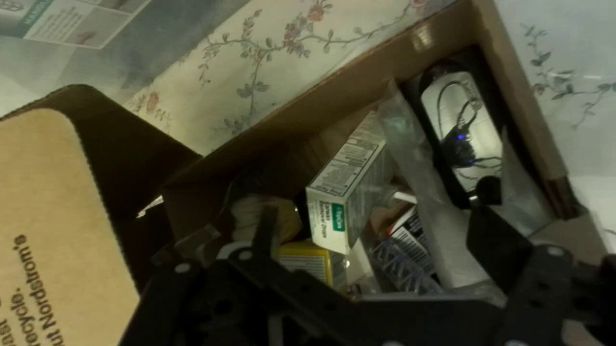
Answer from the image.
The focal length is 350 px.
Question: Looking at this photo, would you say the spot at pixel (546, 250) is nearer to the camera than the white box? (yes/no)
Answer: Yes.

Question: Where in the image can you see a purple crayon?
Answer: There isn't a purple crayon in this view.

